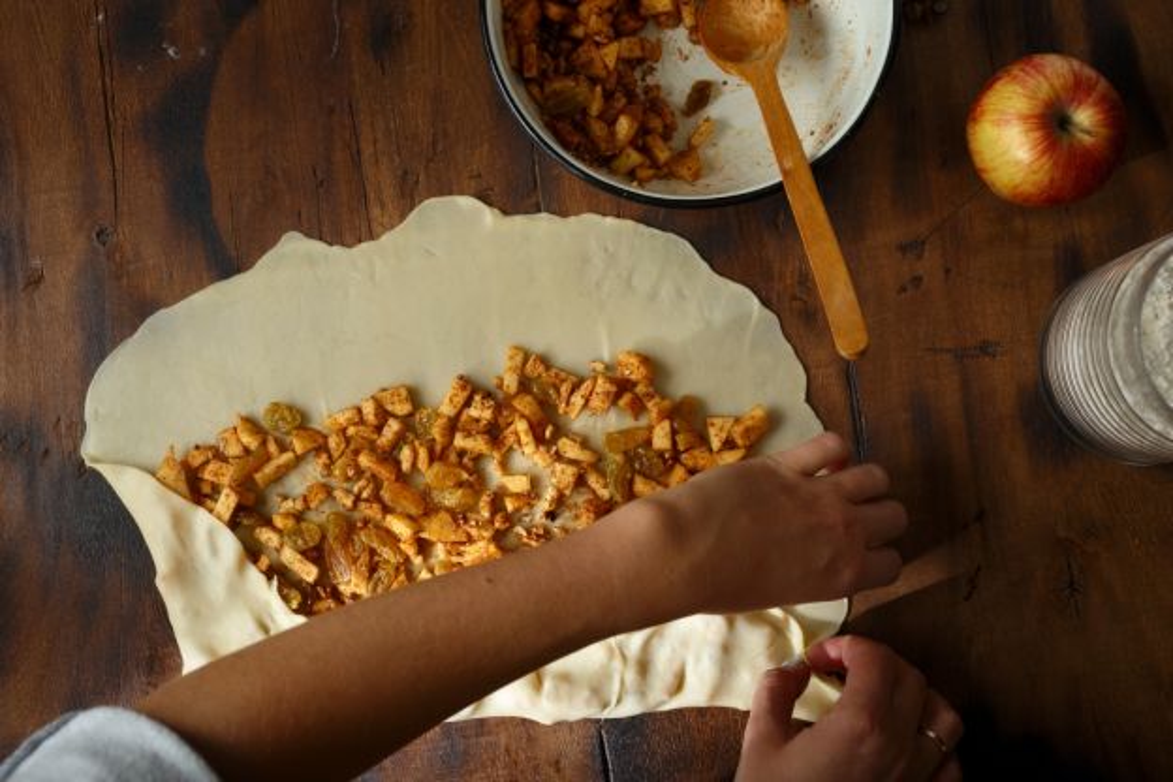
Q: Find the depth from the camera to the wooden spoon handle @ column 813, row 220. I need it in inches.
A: 26.5 in
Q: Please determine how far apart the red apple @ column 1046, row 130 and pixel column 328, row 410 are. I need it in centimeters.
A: 38.4 cm
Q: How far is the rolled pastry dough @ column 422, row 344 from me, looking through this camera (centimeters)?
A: 74.1 cm
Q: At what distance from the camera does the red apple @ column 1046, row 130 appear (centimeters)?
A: 69.3 cm
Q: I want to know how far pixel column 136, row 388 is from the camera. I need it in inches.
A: 29.2 in
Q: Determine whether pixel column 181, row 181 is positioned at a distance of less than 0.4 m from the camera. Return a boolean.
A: false
